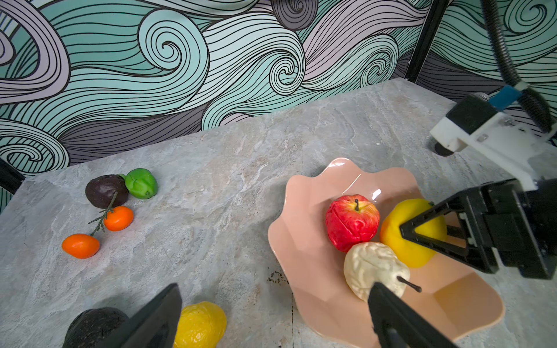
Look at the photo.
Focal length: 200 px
Q: Is the red apple located at x=352, y=214 outside the sphere of radius 0.14 meters centered on the gripper fingertips? Answer in JSON.
A: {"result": true}
Q: left or right: which way must the yellow lemon located at x=414, y=255 shift to be centred horizontally in the frame? Answer in JSON.
A: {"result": "left"}
Q: If the yellow lemon located at x=414, y=255 marks the destination, how far should the beige bumpy ball located at x=372, y=264 travel left/right, up/down and forward/back as the camera sees it? [meters] Round it. Positive means left and up and forward. Answer in JSON.
A: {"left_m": -0.06, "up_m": 0.00, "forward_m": 0.02}
